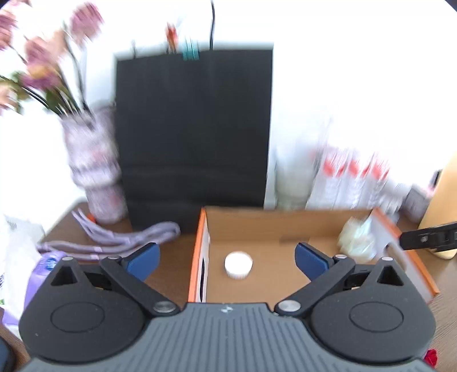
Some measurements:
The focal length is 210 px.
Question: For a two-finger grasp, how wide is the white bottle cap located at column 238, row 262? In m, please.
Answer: 0.042 m.

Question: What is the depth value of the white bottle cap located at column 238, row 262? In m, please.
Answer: 0.314 m.

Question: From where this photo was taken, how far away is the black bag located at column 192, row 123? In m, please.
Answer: 0.312 m.

